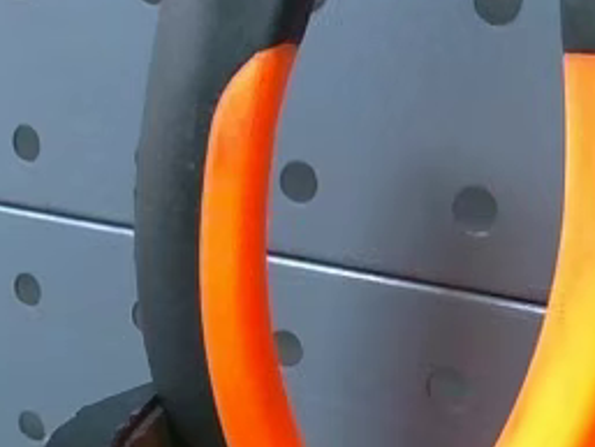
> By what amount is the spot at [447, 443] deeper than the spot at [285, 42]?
About 3.9 centimetres
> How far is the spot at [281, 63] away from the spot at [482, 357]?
About 5.4 centimetres
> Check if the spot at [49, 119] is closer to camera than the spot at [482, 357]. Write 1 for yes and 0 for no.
0
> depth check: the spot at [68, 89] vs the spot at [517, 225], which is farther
The spot at [68, 89]
